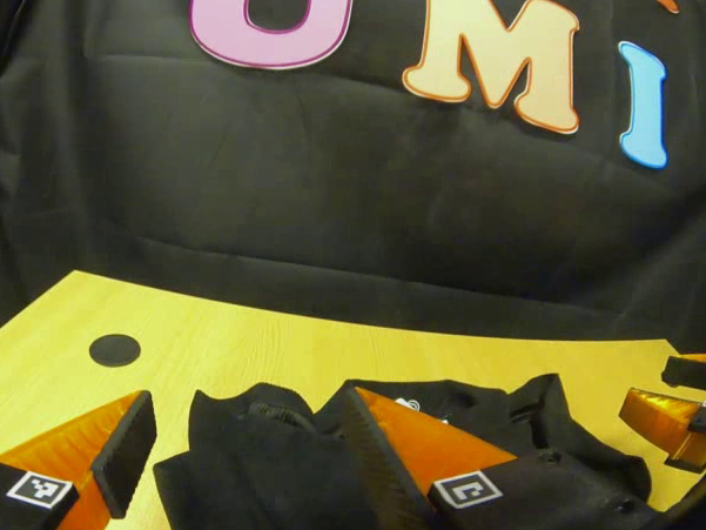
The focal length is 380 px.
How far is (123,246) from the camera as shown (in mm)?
595

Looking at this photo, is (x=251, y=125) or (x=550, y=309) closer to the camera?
(x=251, y=125)

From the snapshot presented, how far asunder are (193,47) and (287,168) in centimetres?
28.2

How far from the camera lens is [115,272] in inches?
24.19

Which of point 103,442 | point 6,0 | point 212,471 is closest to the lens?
point 103,442

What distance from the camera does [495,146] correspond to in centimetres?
54.9

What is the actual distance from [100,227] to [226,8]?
0.51 m

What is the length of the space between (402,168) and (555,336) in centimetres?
48.4

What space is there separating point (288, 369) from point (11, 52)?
2.554 ft

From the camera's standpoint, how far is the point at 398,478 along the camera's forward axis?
8.8 cm

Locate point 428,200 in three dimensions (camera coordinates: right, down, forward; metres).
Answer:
(0.124, -0.113, 0.583)

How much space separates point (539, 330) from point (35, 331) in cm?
79.5

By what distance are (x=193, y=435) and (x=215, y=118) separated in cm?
50.9

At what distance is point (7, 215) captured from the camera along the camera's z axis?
1.545 ft

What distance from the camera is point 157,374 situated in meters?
0.29

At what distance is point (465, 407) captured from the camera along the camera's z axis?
1.133ft

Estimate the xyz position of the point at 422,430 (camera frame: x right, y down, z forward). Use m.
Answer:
(0.027, 0.064, 0.116)

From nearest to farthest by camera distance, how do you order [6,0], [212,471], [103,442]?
1. [103,442]
2. [212,471]
3. [6,0]

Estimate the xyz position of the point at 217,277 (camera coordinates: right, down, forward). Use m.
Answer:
(-0.238, 0.028, 0.629)

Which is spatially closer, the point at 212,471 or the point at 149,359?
the point at 212,471

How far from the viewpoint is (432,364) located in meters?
0.42

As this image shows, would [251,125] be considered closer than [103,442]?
No

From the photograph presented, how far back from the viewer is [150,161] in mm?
535
